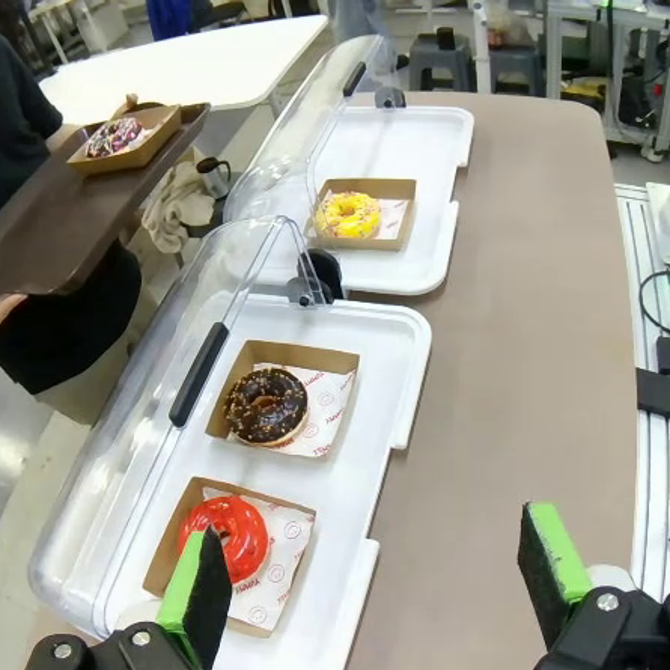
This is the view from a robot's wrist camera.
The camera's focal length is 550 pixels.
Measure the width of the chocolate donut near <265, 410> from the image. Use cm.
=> 9.2 centimetres
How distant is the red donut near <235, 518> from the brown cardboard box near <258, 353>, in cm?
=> 21.2 centimetres
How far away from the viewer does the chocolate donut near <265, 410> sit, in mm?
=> 584 millimetres
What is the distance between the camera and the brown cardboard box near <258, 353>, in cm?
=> 64.4 centimetres
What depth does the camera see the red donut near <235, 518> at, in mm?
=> 509 millimetres
